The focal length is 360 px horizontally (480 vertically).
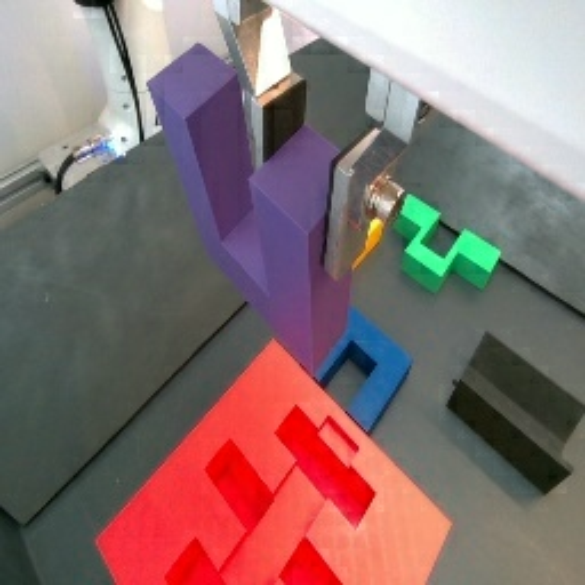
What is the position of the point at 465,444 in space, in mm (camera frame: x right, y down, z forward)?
(212, 132, 419)

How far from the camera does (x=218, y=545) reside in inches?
12.47

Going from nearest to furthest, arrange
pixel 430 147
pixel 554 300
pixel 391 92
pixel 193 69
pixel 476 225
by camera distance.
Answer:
pixel 391 92, pixel 193 69, pixel 554 300, pixel 476 225, pixel 430 147

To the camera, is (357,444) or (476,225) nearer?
(357,444)

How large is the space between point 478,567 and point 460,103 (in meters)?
0.401

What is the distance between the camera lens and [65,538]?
0.368 meters

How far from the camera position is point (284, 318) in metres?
0.191

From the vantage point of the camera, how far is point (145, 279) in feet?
1.448

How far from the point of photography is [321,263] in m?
0.145

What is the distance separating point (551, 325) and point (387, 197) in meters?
0.527

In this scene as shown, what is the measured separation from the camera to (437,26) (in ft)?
0.216

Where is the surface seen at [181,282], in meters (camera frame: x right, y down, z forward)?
(-0.136, -0.013, 0.467)

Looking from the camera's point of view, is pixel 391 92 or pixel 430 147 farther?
pixel 430 147

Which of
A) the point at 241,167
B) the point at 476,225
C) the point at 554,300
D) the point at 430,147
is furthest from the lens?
the point at 430,147

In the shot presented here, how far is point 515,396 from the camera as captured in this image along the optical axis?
438 millimetres

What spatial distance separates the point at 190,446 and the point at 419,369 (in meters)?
0.297

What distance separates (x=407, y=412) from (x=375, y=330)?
0.280 feet

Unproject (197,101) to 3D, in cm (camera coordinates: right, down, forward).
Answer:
(-4.0, -6.6, 16.1)

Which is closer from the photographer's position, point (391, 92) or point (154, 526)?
point (391, 92)

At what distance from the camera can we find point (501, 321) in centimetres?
51.0

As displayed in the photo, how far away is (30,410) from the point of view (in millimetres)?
374

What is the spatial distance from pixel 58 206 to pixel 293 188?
0.363m

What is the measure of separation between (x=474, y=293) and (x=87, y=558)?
1.815 ft
